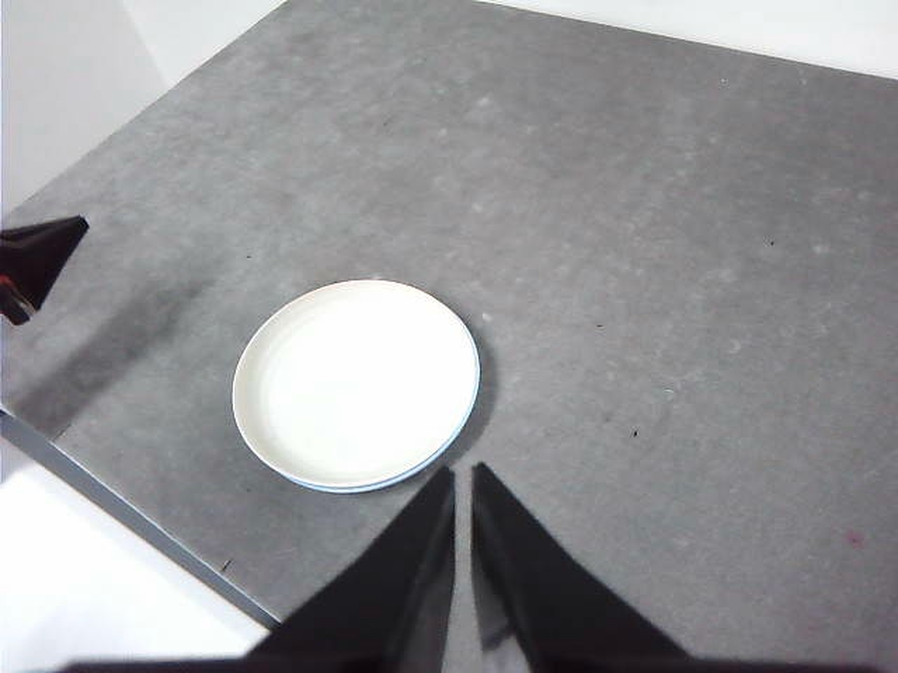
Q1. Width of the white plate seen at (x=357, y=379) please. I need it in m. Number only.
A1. 0.194

